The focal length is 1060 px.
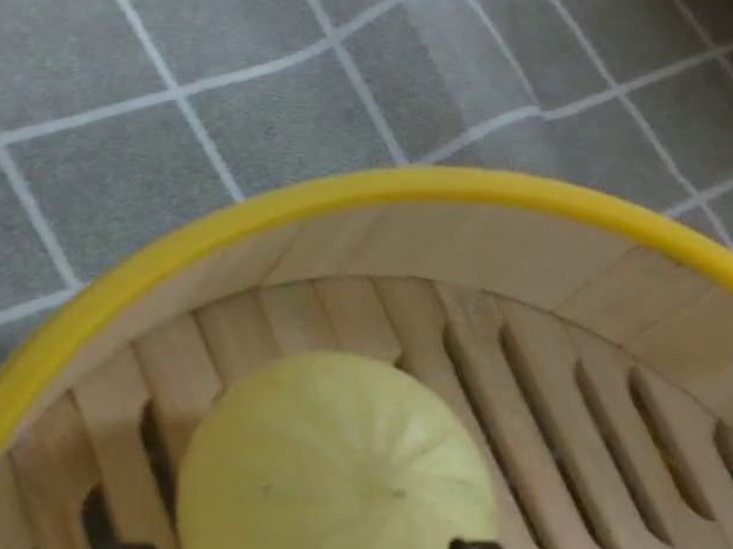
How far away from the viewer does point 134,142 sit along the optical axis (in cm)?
25.3

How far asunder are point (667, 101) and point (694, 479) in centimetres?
14.3

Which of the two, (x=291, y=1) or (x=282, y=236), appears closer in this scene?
(x=282, y=236)

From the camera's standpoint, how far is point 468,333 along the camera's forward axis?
0.772 feet

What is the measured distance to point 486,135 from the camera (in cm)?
28.4

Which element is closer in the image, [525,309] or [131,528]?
[131,528]

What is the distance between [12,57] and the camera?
9.81 inches

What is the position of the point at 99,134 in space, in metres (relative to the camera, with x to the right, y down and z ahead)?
(-0.063, -0.033, 0.250)

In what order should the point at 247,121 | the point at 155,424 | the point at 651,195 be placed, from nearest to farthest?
the point at 155,424, the point at 247,121, the point at 651,195

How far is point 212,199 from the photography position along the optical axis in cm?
25.6

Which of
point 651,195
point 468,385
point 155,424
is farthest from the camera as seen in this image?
point 651,195

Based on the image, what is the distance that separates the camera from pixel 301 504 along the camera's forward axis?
16.1cm

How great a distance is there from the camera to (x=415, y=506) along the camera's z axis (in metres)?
0.167

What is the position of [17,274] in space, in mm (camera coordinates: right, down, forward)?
(-75, 0, 222)

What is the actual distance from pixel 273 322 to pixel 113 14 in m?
0.104

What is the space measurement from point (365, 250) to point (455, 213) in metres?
0.020

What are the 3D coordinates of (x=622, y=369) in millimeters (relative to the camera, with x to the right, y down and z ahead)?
(58, 22, 248)

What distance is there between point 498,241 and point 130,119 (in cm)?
9.6

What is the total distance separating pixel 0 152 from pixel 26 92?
0.063ft

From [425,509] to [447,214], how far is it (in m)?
0.064

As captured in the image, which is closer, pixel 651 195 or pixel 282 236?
pixel 282 236

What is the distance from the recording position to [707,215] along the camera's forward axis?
0.330 meters

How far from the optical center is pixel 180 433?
0.650 feet
